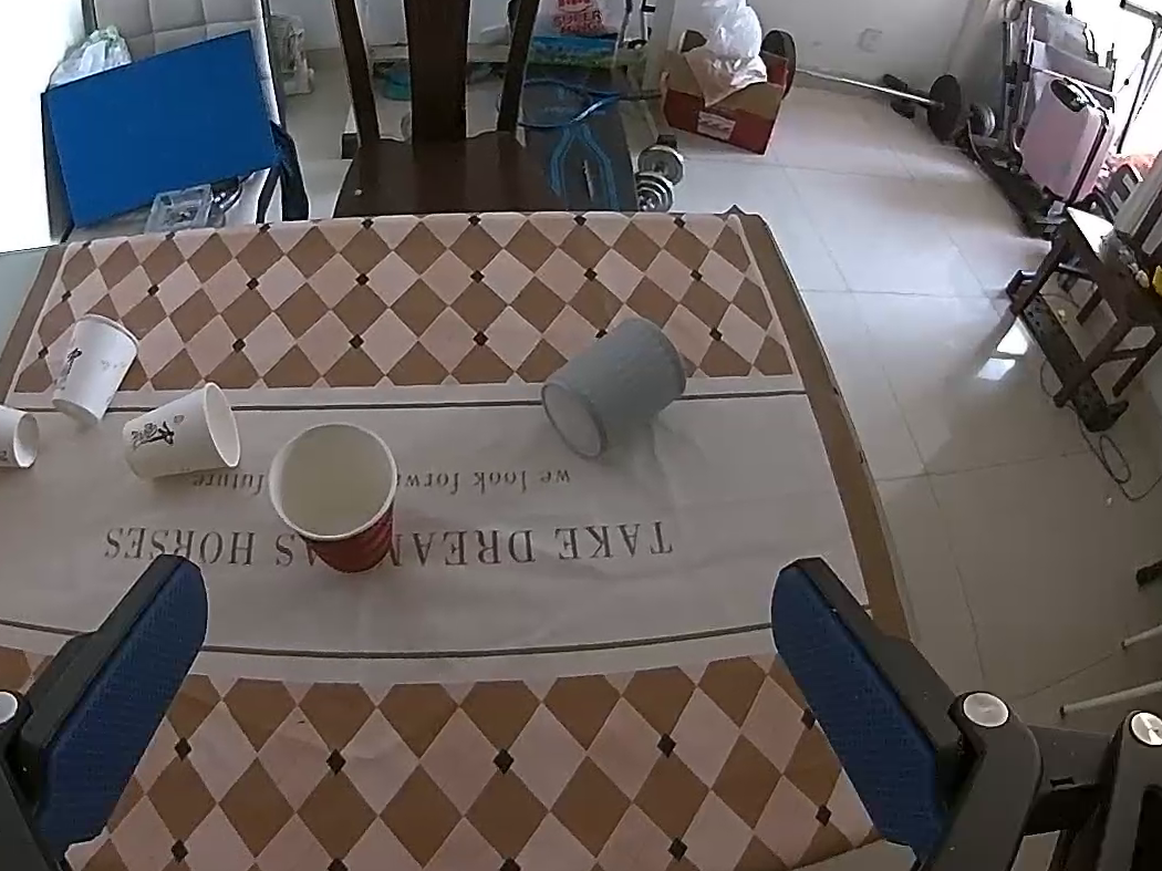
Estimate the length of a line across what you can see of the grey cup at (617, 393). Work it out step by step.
Real span ~ 8.5 cm
Opposite edges: (584, 348), (644, 429)
Span in pixels = sqrt((644 - 584)**2 + (429 - 348)**2) = 101 px
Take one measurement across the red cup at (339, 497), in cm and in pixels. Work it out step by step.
Real span ~ 8.8 cm
Opposite edges: (268, 492), (393, 501)
Span in pixels = sqrt((393 - 268)**2 + (501 - 492)**2) = 125 px
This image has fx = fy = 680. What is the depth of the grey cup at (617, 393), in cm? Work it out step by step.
Depth = focal length * real span / span in pixels = 680 * 8.5 / 101 = 57.2 cm
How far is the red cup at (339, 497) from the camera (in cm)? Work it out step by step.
Depth = focal length * real span / span in pixels = 680 * 8.8 / 125 = 47.9 cm
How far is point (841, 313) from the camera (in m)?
1.702
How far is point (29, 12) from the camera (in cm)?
93.4
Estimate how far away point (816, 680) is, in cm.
9.3
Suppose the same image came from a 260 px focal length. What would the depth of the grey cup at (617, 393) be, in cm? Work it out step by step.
Depth = focal length * real span / span in pixels = 260 * 8.5 / 101 = 21.9 cm
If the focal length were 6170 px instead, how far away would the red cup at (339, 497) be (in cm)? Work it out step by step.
Depth = focal length * real span / span in pixels = 6170 * 8.8 / 125 = 434.4 cm
